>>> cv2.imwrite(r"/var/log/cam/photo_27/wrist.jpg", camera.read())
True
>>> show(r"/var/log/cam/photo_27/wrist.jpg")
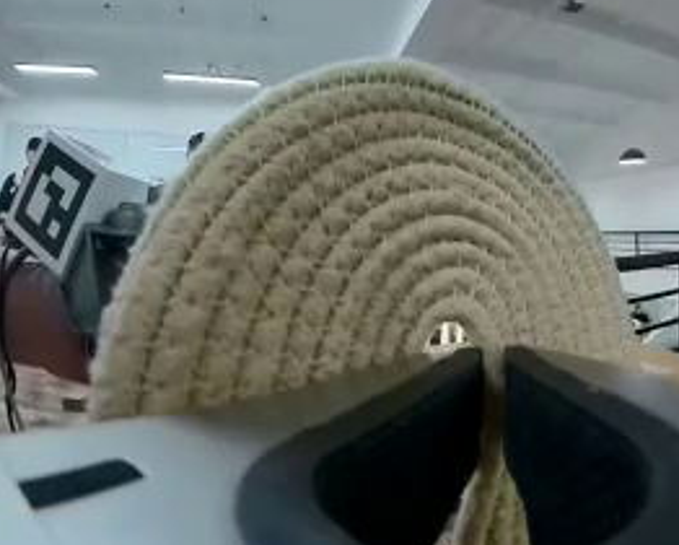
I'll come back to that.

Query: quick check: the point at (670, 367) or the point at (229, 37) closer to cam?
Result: The point at (670, 367) is closest.
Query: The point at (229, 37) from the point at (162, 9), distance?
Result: Somewhere around 0.96 meters.
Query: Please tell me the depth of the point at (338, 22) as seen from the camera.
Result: Somewhere near 4.20 meters.
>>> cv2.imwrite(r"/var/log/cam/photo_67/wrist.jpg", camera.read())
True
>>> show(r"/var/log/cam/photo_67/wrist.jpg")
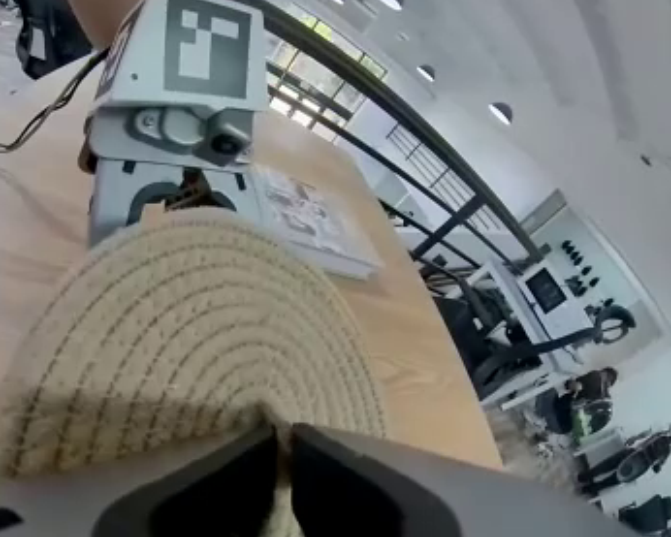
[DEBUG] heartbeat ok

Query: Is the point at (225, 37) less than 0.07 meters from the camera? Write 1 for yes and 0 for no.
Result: 0
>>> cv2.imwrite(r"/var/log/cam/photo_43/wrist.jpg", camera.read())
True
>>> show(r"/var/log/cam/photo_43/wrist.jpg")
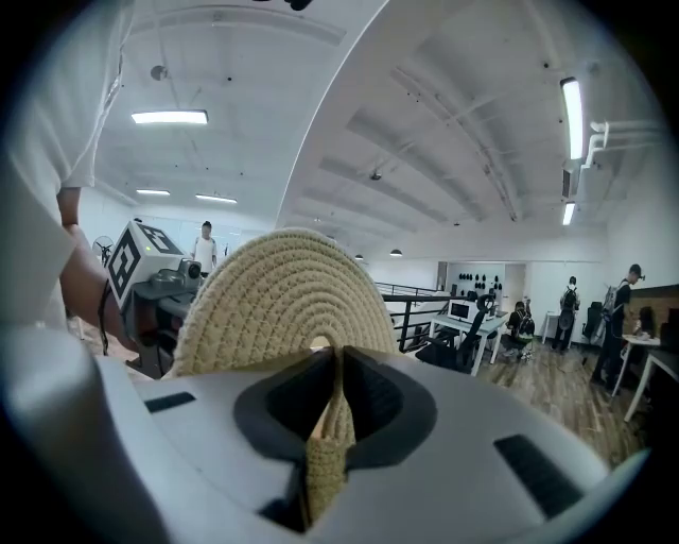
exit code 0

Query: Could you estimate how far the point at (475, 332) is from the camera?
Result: Its depth is about 1.18 meters.
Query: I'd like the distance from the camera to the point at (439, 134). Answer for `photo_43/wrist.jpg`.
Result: The camera is 1.86 meters from the point at (439, 134).
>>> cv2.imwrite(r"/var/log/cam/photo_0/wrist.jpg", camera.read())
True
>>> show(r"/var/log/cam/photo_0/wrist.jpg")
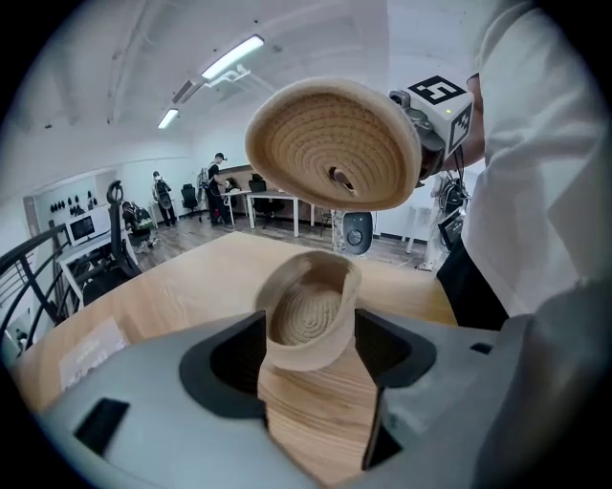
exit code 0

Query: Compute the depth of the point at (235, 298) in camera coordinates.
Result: I'd estimate 0.28 meters.
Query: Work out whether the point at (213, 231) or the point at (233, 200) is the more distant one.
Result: It would be the point at (233, 200).
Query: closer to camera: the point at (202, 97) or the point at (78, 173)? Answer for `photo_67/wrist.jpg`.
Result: The point at (202, 97) is closer.
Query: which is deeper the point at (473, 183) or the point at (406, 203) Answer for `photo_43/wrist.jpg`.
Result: The point at (406, 203) is the farther one.
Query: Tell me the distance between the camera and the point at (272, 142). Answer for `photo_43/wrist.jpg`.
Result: Close to 2.57 meters.
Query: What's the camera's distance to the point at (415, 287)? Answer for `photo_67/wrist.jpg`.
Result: I'd say 0.59 meters.
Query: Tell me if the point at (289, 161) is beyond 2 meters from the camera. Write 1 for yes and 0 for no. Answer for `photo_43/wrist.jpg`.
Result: 1
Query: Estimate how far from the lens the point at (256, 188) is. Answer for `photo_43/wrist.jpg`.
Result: 4.39 meters from the camera.
